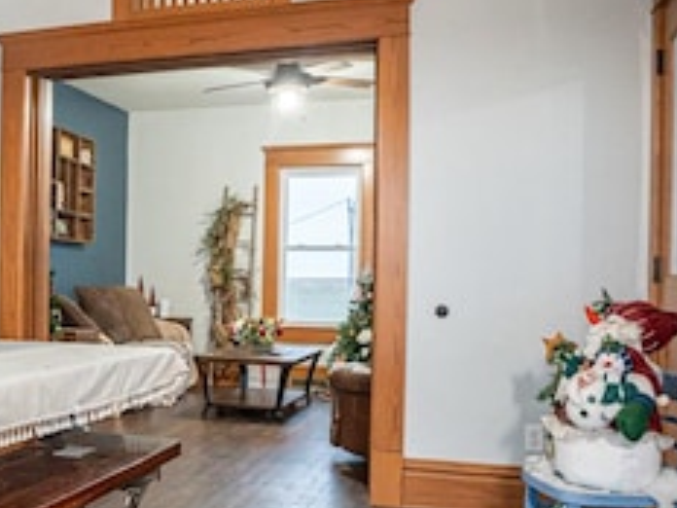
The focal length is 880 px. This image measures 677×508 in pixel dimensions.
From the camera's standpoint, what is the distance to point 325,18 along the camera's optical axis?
4419 mm

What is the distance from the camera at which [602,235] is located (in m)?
4.21

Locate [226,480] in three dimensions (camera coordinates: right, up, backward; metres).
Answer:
(-0.59, -1.19, -4.57)

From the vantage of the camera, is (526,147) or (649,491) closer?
(649,491)

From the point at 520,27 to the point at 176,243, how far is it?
16.8 feet

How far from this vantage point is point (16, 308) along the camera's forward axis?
15.1 ft

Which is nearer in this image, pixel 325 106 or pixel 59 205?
pixel 59 205

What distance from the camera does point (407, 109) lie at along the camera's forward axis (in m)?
4.34

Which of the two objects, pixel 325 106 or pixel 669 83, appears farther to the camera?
pixel 325 106

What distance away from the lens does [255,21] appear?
446 cm

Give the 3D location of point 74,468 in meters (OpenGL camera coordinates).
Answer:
(-0.77, -0.63, -2.48)

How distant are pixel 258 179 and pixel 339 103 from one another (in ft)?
3.38

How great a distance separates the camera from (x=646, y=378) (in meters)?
2.81

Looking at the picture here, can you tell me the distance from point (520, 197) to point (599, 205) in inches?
12.4

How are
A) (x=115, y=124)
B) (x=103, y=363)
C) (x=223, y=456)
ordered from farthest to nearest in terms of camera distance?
(x=115, y=124) → (x=223, y=456) → (x=103, y=363)

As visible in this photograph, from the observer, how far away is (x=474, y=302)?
427 centimetres

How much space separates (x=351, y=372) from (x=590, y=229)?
1.48m

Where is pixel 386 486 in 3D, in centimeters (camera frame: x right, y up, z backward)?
(20, -109, -425)

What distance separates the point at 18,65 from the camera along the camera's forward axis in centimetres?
468

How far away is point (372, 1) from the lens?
439 centimetres

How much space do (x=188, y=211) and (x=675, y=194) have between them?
563 centimetres

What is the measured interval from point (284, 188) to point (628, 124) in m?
4.81

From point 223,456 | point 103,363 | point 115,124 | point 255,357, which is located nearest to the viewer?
point 103,363
